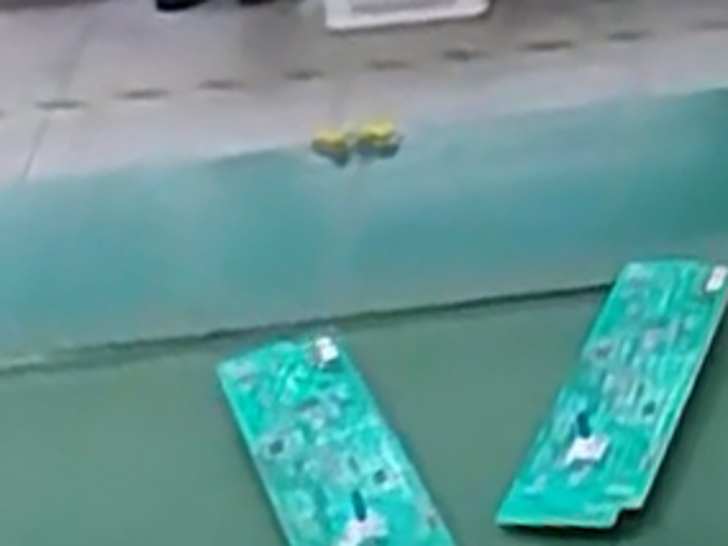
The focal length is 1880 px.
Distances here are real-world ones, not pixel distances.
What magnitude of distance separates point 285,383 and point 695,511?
29.0cm

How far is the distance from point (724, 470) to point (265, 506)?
0.27 metres

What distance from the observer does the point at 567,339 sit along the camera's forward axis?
1.21 meters

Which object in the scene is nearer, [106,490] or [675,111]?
[106,490]

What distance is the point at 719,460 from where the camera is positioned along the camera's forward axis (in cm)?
109.9

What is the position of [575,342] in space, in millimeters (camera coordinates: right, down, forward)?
(136, 44, 1199)

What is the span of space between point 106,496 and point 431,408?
21.3 cm

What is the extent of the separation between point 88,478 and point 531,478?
0.30 meters

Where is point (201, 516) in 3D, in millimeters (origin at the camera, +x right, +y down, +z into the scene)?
(-98, 147, 1139)

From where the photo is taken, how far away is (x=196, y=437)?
1.20 m

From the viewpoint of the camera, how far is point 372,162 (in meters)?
1.67

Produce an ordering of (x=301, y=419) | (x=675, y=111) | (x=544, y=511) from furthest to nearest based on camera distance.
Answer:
(x=675, y=111) → (x=301, y=419) → (x=544, y=511)

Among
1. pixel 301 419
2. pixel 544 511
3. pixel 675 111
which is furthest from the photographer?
pixel 675 111

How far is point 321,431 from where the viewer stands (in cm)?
116.1

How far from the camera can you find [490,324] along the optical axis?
1262 millimetres

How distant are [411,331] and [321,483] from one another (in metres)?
0.21

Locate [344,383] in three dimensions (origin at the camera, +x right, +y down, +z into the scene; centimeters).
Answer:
(-1.2, 7.0, 119.2)

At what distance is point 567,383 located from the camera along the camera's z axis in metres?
1.16

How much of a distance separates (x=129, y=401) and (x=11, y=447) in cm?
8.8

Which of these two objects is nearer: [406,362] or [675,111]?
[406,362]

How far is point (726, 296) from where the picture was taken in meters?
1.22

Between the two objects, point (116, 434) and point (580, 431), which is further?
point (116, 434)

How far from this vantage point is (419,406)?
1.21m
